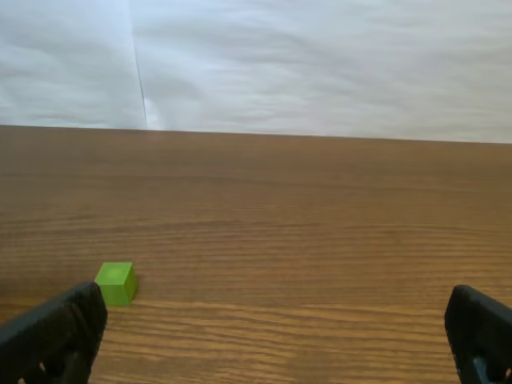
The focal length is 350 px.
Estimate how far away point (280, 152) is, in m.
0.574
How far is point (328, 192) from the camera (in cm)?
47.4
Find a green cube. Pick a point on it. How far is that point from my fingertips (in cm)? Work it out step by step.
Where the fingertips would meet: pixel (274, 303), depth ≈ 9.9 cm
Green cube: pixel (116, 282), depth ≈ 29.7 cm
Forward = object depth - fingertip depth = 29.7 - 9.9 = 19.8 cm
Right of the fingertips ≈ -13.4 cm
Down from the fingertips ≈ 4.3 cm
Straight-line distance = √(forward² + right² + down²) = √(19.8² + (-13.4)² + 4.3²) = 24.3 cm
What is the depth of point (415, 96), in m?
0.591
